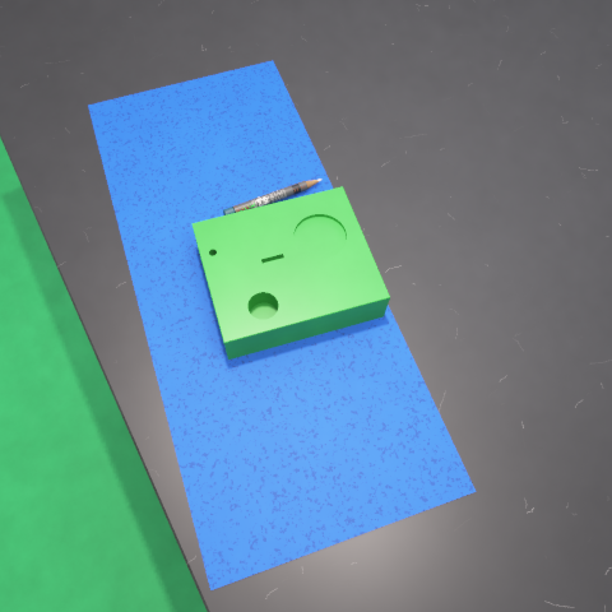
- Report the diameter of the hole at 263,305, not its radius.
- 2.7 centimeters.
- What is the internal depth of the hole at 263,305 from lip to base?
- 2.1 centimeters.
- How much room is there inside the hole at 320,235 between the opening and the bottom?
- 0.4 centimeters.
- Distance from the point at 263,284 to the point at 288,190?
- 13.3 centimeters.
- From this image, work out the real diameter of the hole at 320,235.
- 4.9 centimeters.
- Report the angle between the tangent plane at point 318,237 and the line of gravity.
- 90 degrees.
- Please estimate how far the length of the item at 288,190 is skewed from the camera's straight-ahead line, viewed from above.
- 62 degrees.
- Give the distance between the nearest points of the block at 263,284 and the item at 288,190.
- 2.0 centimeters.
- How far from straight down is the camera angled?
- 27 degrees.
